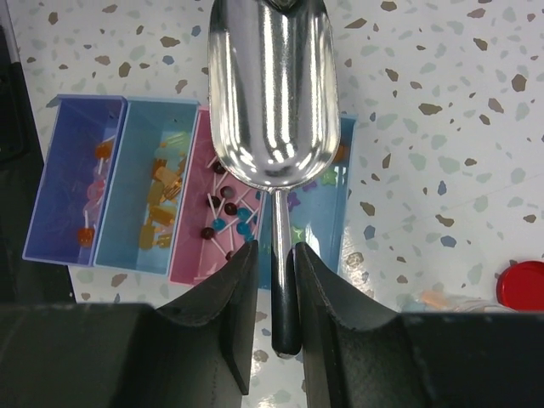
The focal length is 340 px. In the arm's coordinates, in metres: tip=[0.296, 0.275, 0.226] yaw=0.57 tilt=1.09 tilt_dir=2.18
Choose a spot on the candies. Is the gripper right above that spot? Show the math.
Candies: pixel (161, 194)
Spot straight below the gripper: (275, 249)
Error right in the image ≈ -0.146 m
Error up in the image ≈ 0.083 m
Image right, in the arm's axes = (cos(yaw), sin(yaw)) = (cos(0.57), sin(0.57)) = (0.842, 0.540)
Image up, in the arm's axes = (-sin(yaw), cos(yaw)) = (-0.540, 0.842)
Move = error right × image right + error up × image up = -0.146 × (0.842, 0.540) + 0.083 × (-0.540, 0.842) = (-0.168, -0.009) m
Goal = tip + move = (0.296, 0.275) + (-0.168, -0.009) = (0.128, 0.266) m
Distance to move = √((-0.168)² + (-0.009)²) = 0.168 m
Lined up (within 0.02 m)? 0.168 ≥ 0.02, so no
